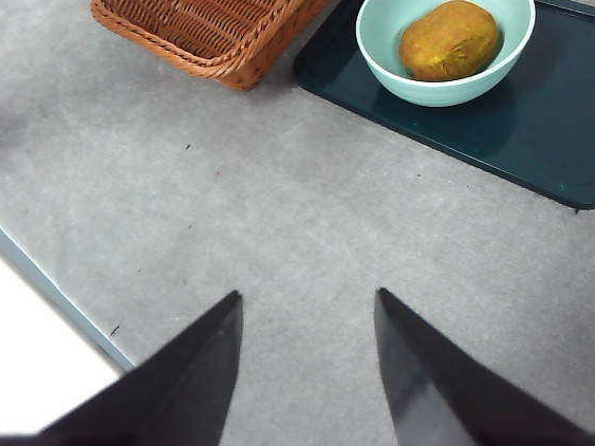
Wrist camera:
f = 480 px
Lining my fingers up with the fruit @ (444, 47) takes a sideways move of 9.7 centimetres right.
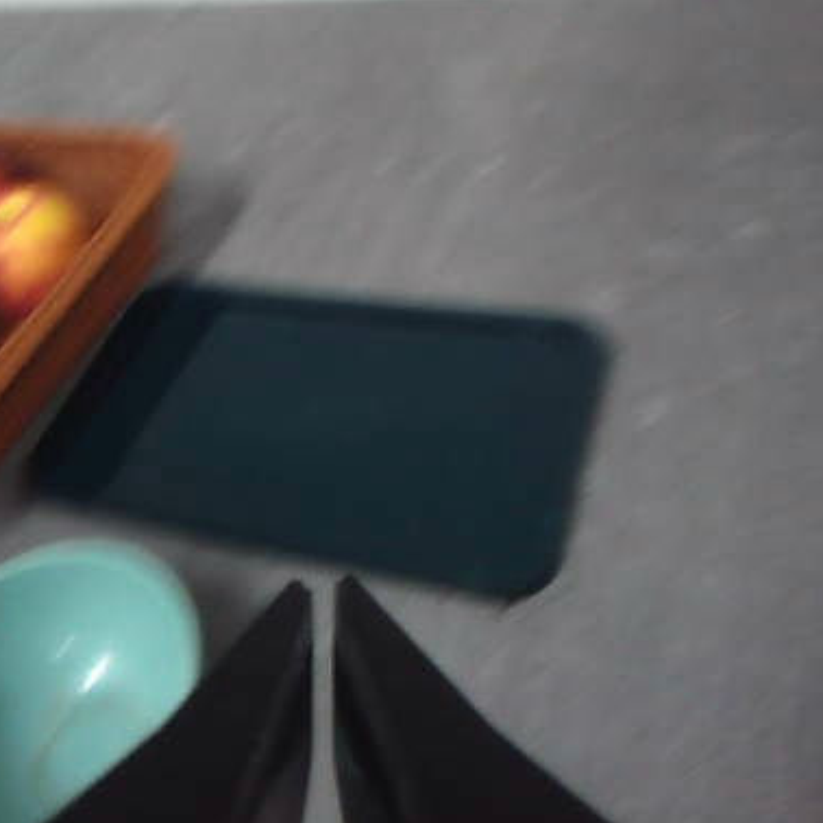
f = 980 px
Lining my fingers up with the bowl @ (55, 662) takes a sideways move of 10.9 centimetres left.
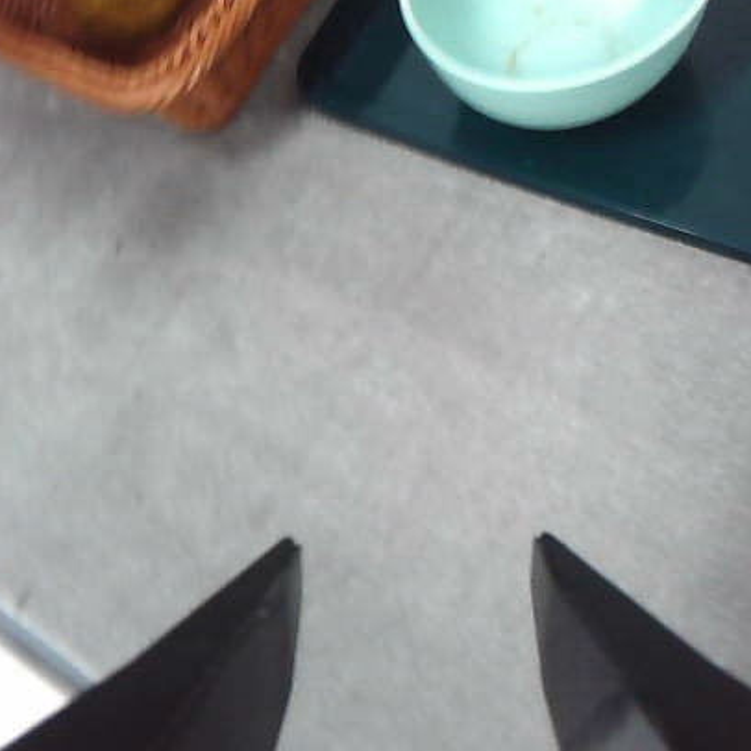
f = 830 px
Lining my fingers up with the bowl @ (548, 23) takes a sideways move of 6.0 centimetres right.
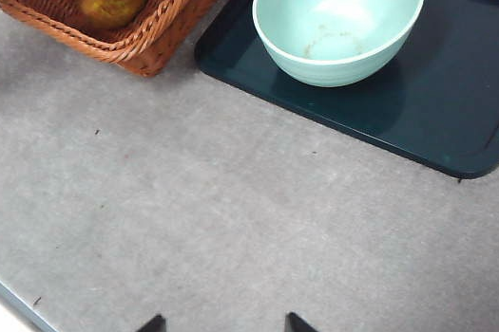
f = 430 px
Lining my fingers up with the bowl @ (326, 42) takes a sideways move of 8.7 centimetres right.
